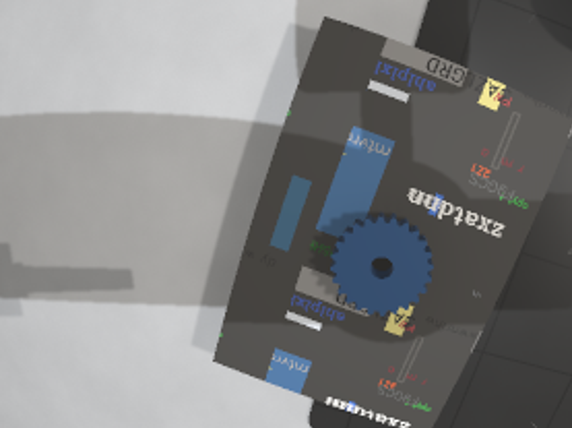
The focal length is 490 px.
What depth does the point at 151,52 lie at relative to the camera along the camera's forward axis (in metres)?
0.25

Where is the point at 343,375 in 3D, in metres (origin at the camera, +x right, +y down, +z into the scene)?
(0.028, 0.082, 0.235)

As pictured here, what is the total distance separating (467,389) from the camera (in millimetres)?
243

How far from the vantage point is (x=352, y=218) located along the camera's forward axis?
22.0 centimetres

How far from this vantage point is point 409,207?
0.701 feet

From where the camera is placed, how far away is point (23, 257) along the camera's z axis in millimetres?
290

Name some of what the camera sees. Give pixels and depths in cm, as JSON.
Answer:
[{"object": "book", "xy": [387, 162], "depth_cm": 21.2}, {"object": "gear", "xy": [383, 282], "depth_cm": 21.0}]

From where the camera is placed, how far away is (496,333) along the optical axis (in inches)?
9.23

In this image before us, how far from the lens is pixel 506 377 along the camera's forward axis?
0.24 metres

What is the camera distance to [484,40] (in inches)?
8.30

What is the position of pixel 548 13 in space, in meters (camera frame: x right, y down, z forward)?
(0.122, -0.103, 0.201)
